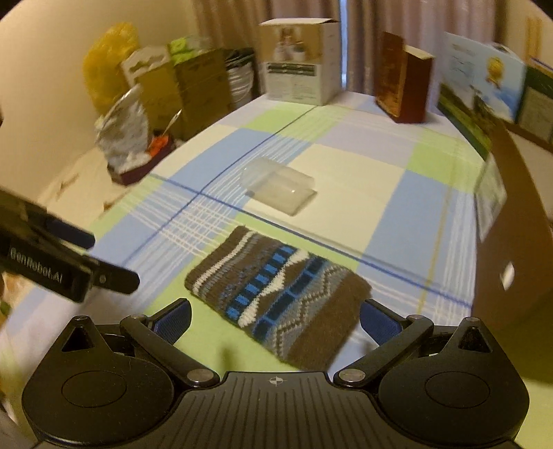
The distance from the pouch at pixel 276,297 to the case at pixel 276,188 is 6.1 in.
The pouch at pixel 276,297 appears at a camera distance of 7.8 in.
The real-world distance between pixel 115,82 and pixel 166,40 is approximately 23.5 in.
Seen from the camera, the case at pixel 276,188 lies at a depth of 12.2 in.
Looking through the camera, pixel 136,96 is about 31.8 in away.
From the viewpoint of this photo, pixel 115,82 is 38.2 in away.
